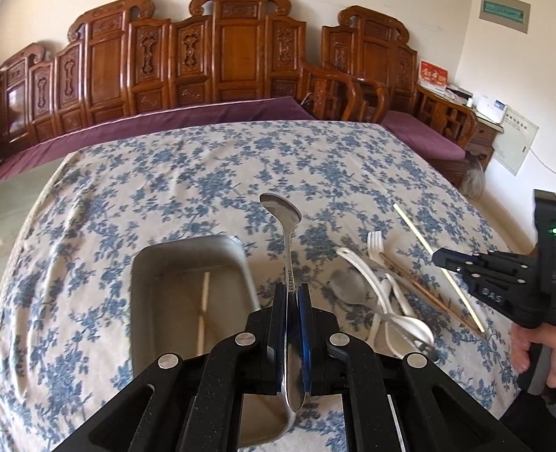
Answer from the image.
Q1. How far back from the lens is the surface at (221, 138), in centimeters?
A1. The depth is 55.8 centimeters.

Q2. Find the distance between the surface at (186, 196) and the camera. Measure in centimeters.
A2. Looks like 39.7 centimeters.

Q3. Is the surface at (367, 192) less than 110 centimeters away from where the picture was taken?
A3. yes

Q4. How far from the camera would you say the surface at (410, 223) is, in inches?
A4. Roughly 15.3 inches from the viewpoint.

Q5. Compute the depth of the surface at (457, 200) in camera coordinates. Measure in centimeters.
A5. Around 46.9 centimeters.

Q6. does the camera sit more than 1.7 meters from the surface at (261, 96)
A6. no

